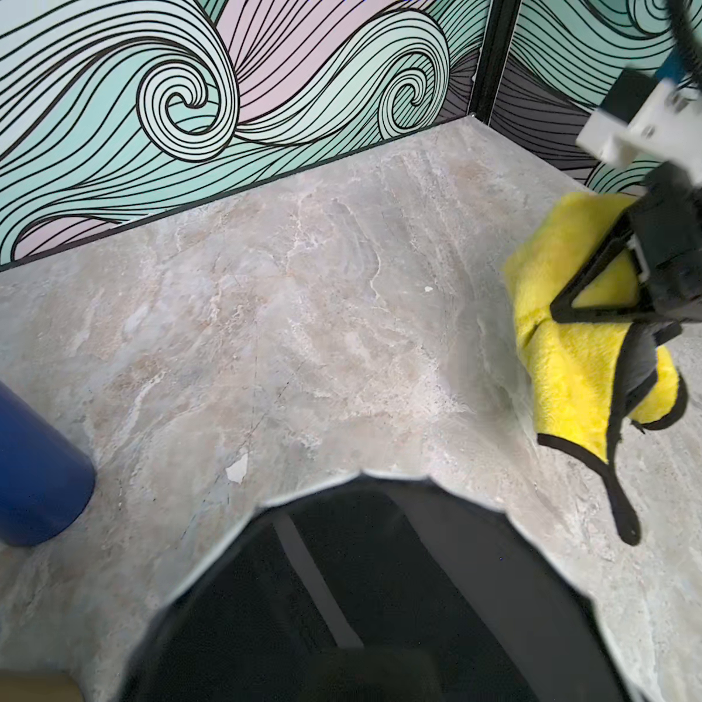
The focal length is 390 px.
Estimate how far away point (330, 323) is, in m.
0.386
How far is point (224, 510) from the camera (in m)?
0.281
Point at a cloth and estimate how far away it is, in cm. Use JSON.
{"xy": [603, 374], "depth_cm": 24.9}
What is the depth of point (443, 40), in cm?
58.5
